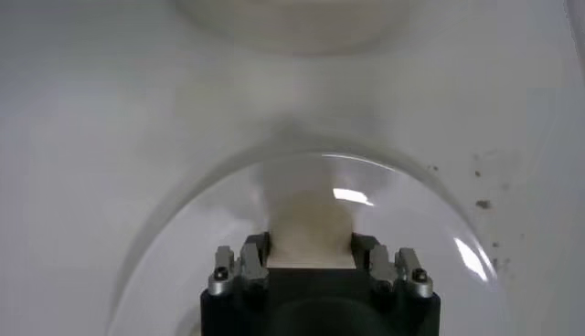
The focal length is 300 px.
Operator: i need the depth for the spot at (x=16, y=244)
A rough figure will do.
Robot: approx. 24 centimetres
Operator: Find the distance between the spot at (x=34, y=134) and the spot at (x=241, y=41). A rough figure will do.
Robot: approx. 19 centimetres
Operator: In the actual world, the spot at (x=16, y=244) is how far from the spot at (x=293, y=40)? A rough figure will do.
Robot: approx. 29 centimetres
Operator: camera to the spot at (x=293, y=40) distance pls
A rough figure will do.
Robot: approx. 29 centimetres
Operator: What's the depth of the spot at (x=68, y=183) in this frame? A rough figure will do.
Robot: approx. 25 centimetres
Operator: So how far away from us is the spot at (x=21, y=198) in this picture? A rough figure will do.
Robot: approx. 24 centimetres
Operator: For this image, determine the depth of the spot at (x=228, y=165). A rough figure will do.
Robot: approx. 27 centimetres
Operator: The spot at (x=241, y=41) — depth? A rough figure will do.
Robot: approx. 28 centimetres
